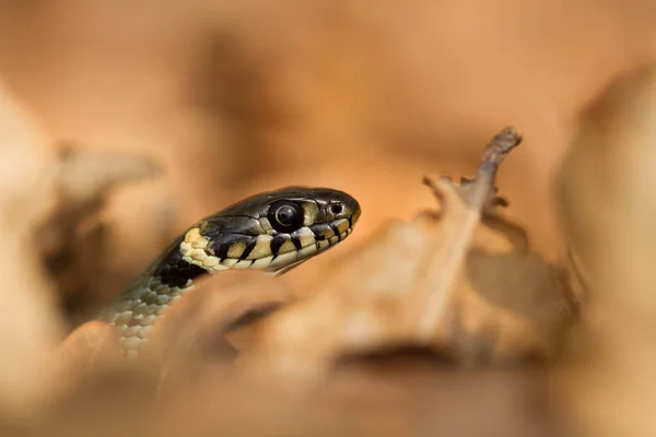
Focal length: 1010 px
I want to know how far the curled dry leaf at (431,288) is from the camera. Roughly is fine. Tell me briefly.
12 cm or so.

